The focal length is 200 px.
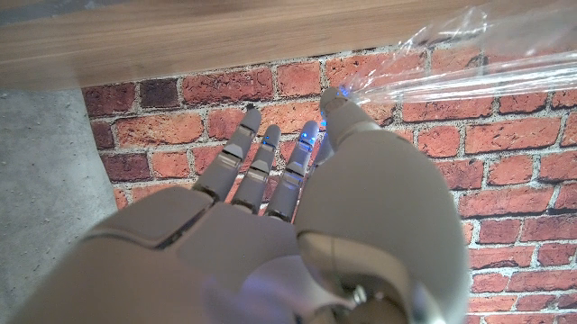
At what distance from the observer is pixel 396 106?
1.313ft

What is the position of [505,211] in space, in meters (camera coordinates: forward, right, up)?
(0.442, 0.470, -0.088)

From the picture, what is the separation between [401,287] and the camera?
0.143 feet

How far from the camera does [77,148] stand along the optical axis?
491 mm

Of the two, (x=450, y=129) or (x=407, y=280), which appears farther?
(x=450, y=129)

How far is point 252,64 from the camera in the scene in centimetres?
39.2

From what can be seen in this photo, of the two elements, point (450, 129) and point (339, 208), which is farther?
point (450, 129)

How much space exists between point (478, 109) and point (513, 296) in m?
0.464

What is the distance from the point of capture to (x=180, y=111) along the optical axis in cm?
42.1

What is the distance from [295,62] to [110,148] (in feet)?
1.436

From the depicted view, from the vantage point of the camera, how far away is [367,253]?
0.149 ft

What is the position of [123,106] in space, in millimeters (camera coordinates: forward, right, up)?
(426, -359, 122)

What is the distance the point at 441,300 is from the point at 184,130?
47.6 centimetres

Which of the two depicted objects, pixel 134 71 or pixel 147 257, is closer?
pixel 147 257

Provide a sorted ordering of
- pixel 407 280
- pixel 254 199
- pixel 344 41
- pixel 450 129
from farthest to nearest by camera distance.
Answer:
pixel 450 129 > pixel 344 41 > pixel 254 199 > pixel 407 280

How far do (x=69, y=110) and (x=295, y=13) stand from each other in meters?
0.594

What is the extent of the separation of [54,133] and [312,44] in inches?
23.14

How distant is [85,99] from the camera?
43.4 cm

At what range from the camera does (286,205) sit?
0.120m

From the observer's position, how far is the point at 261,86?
15.93 inches

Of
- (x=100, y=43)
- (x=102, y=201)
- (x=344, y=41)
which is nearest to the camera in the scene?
(x=100, y=43)

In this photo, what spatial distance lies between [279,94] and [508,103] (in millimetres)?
448

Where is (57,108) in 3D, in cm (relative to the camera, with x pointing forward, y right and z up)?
(45.6, -53.3, 12.7)
